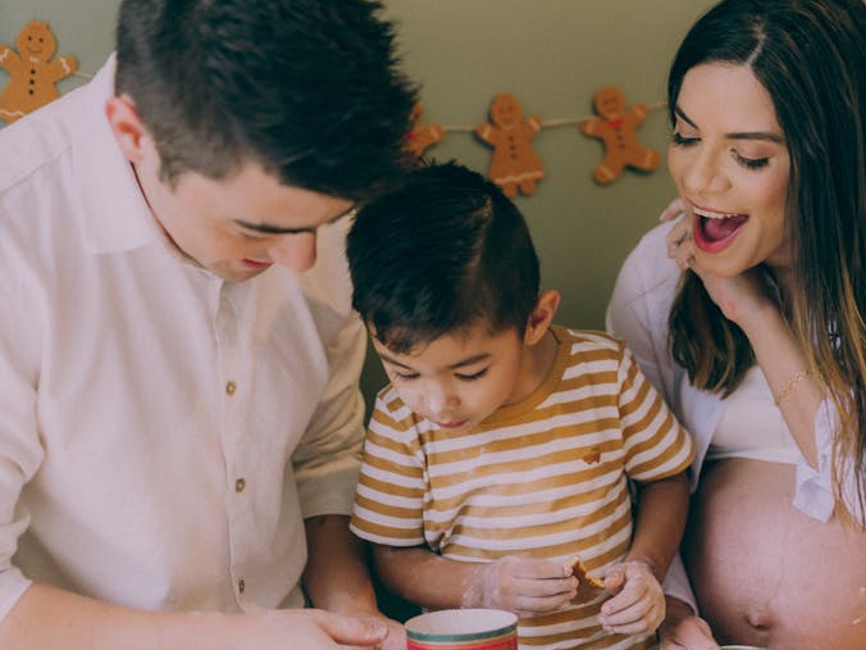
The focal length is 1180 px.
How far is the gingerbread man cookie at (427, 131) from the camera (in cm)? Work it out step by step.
Edges: (413, 108), (443, 140)
True size ≈ 6.4 cm
Size in the image = √((443 - 413)² + (140 - 108)²) = 44 px
Distance from the camera = focal length · true size / size in the image = 1180 · 6.4 / 44 = 171.6 cm
